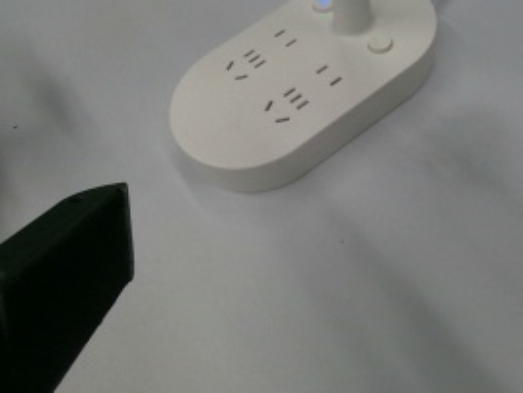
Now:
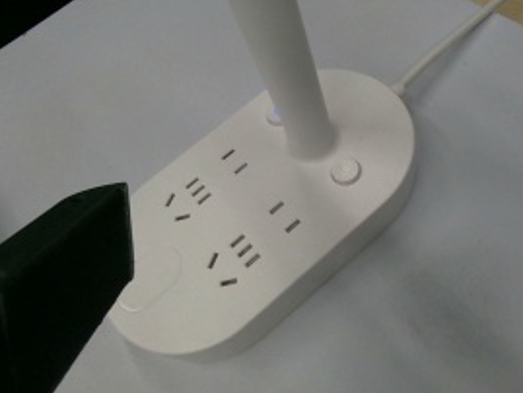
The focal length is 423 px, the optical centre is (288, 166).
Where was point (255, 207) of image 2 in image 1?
[304, 69]
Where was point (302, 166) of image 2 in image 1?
[343, 40]
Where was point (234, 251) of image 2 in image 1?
[286, 99]
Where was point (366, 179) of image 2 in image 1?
[397, 49]
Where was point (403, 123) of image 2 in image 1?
[428, 11]
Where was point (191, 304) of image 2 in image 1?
[251, 135]
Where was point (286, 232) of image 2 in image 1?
[330, 85]
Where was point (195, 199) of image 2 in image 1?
[252, 64]
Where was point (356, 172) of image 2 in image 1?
[389, 43]
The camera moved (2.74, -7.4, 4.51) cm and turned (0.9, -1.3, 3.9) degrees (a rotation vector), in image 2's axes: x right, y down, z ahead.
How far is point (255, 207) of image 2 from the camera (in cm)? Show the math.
Match in image 1: (304, 69)
Lens distortion: small
Without the rotation = (304, 69) rotated by (-0.9, 1.3, -3.9) degrees = (307, 75)
Parallax in y = 75 - 207 = -132 px
Pixels from centre = 75 - 166 = -91 px
Depth = (focal length * move down - pixels from centre * move ahead) / parallax = (423 * (-7.4) - (-91) * 4.51) / (-132) = (-3130.2 - (-410.41)) / (-132) = -2719.79 / (-132) = 20.6 cm
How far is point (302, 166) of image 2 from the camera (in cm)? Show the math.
Match in image 1: (343, 40)
Lens distortion: small
Without the rotation = (343, 40) rotated by (-0.9, 1.3, -3.9) degrees = (344, 43)
Parallax in y = 43 - 166 = -123 px
Pixels from centre = 43 - 166 = -123 px
Depth = (focal length * move down - pixels from centre * move ahead) / parallax = (423 * (-7.4) - (-123) * 4.51) / (-123) = (-3130.2 - (-554.73)) / (-123) = -2575.47 / (-123) = 20.9 cm
